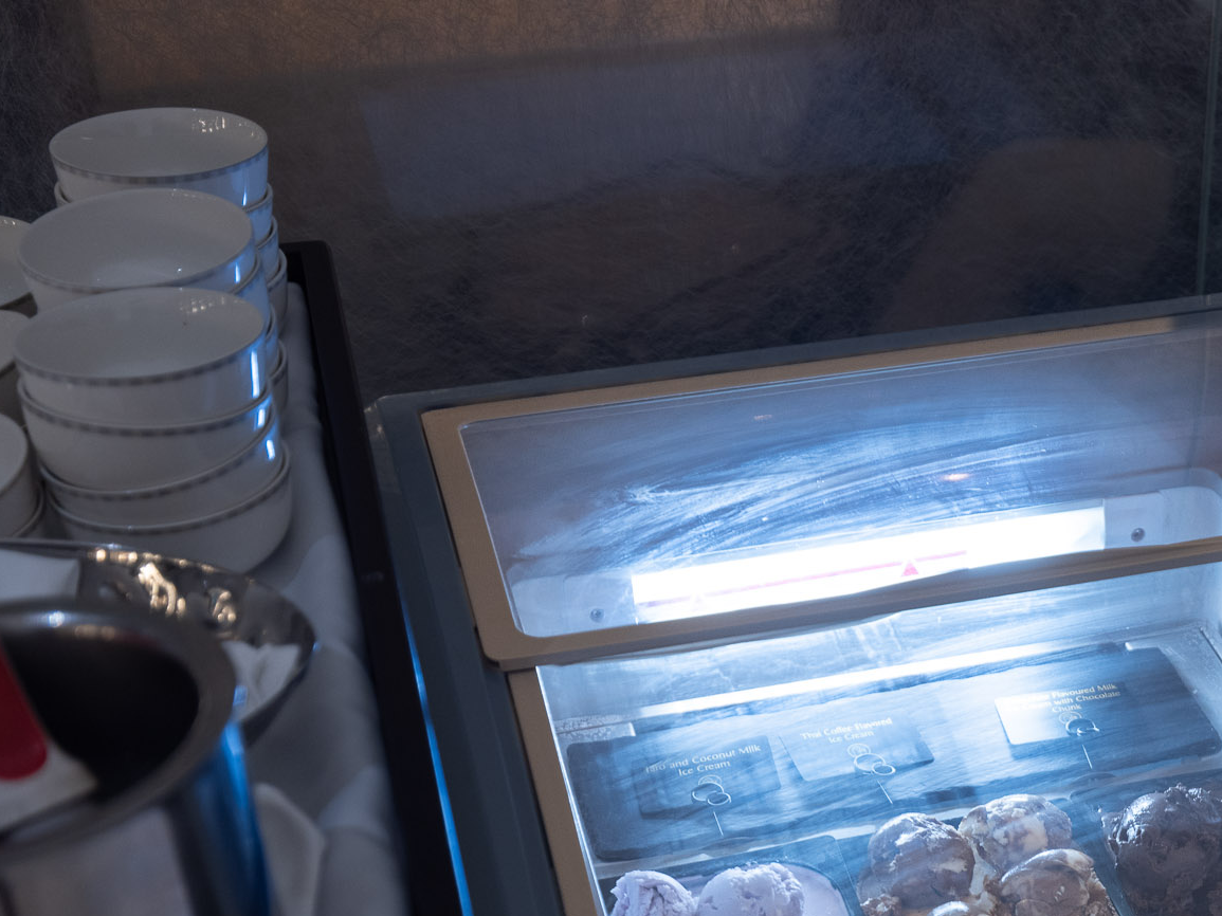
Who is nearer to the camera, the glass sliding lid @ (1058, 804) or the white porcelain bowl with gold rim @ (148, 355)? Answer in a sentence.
The nearer to the camera, of the glass sliding lid @ (1058, 804) and the white porcelain bowl with gold rim @ (148, 355), is the white porcelain bowl with gold rim.

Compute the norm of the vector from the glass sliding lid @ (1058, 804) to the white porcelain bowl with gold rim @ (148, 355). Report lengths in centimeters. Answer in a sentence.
The glass sliding lid @ (1058, 804) and the white porcelain bowl with gold rim @ (148, 355) are 54.0cm apart.

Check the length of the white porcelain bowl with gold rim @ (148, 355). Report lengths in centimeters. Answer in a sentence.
The real-world length of the white porcelain bowl with gold rim @ (148, 355) comes to approximately 12.3cm.

